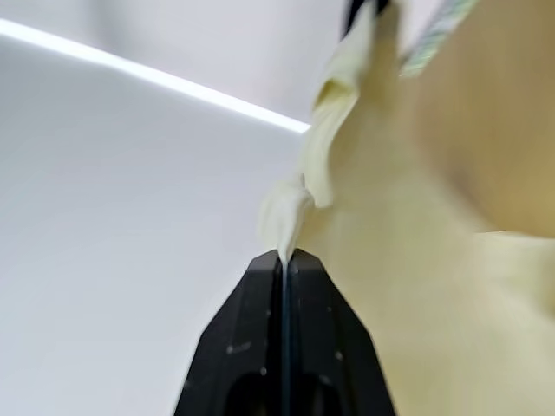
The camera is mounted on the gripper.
Between pixel 375,29 and pixel 465,286, the greater distance from the camera belongs to pixel 465,286.
Between pixel 464,245 and pixel 433,343, the greater distance from the camera belongs to pixel 464,245.
Between pixel 367,22 and the pale yellow cotton T-shirt near 402,286, the greater distance from the camera belongs to the pale yellow cotton T-shirt near 402,286.
Between pixel 505,393 and pixel 492,310, the greater distance from the camera belongs to pixel 492,310.
